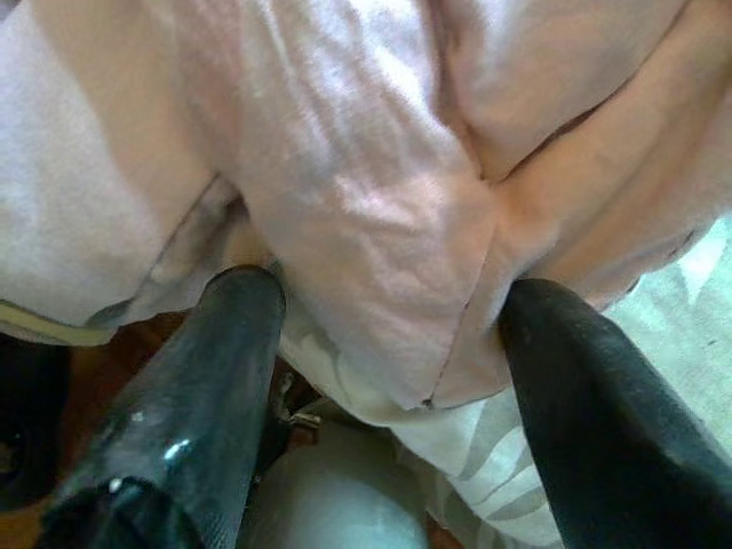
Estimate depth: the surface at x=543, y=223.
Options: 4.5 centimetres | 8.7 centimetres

8.7 centimetres

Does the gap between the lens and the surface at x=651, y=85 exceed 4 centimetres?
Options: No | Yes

Yes

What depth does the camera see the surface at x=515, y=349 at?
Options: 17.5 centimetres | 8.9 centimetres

8.9 centimetres

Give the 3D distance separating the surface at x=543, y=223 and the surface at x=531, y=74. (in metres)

0.027 metres

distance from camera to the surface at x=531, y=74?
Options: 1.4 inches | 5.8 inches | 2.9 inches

2.9 inches

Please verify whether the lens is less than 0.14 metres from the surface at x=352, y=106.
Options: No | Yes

Yes

